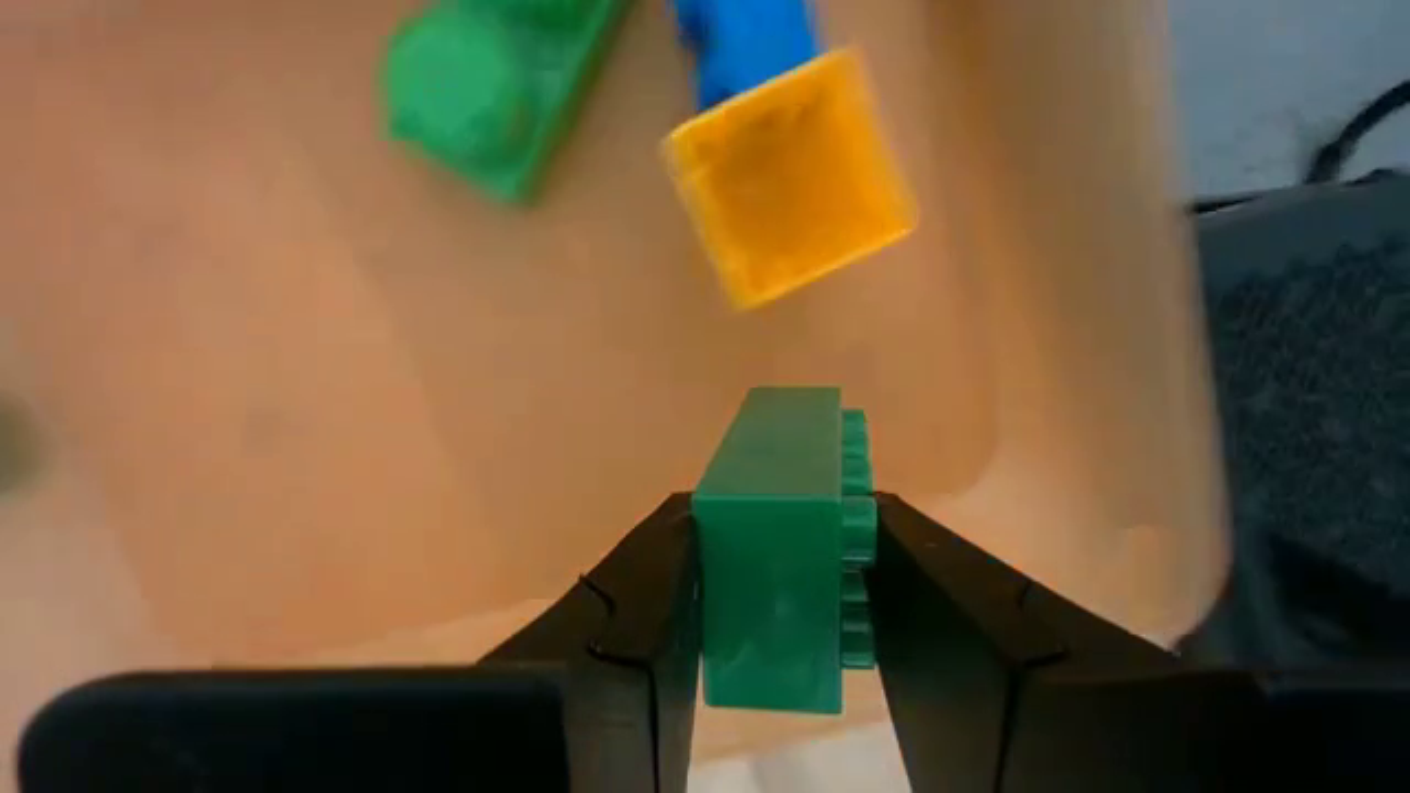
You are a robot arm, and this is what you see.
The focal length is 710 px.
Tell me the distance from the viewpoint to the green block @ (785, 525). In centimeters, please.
Roughly 8.7 centimeters.

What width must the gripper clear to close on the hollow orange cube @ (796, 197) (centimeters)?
I'd say 3.4 centimeters.

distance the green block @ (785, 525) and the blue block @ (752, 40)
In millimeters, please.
Around 93 millimeters, point to point.

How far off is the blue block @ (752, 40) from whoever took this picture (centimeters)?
Maybe 13.1 centimeters.

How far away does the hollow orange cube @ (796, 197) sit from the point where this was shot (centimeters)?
Roughly 12.1 centimeters from the viewpoint.

